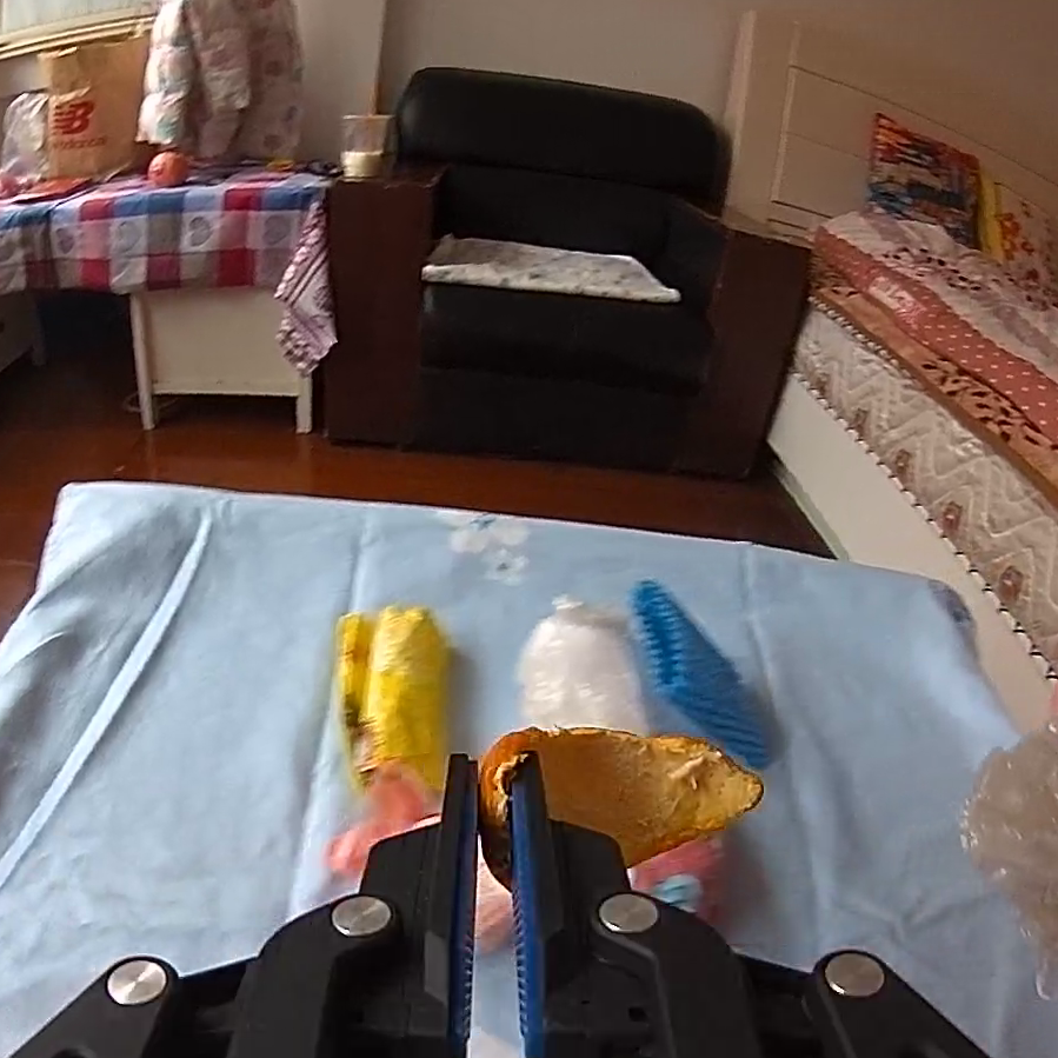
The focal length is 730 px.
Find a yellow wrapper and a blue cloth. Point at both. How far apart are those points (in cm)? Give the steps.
Yellow wrapper: at (392, 658), depth: about 29.5 cm
Blue cloth: at (144, 780), depth: about 25.8 cm
Offset across the image: about 10.9 cm
Depth offset = 29.5 - 25.8 = 3.7 cm
Distance = sqrt(offset across the image^2 + depth offset^2) = sqrt(10.9^2 + 3.7^2) = 11.5 cm
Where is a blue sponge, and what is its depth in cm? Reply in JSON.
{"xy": [686, 669], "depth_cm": 25.4}
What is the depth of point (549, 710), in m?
0.256
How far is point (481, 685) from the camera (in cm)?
32.3
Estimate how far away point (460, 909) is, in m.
0.086
